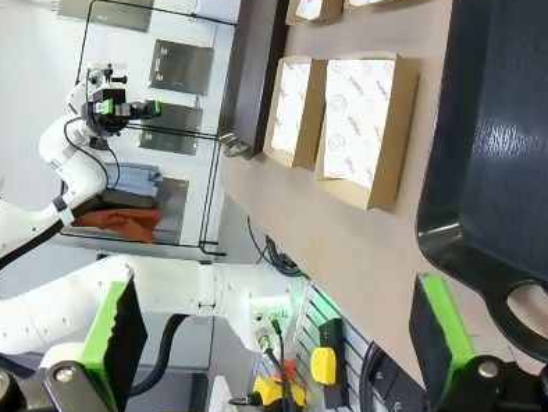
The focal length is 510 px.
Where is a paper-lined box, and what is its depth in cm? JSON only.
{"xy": [298, 98], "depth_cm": 67.3}
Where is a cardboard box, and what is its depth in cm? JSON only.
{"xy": [381, 192], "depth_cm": 44.9}
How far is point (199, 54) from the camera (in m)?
4.149
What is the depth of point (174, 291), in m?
0.923
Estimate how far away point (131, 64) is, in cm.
400.1
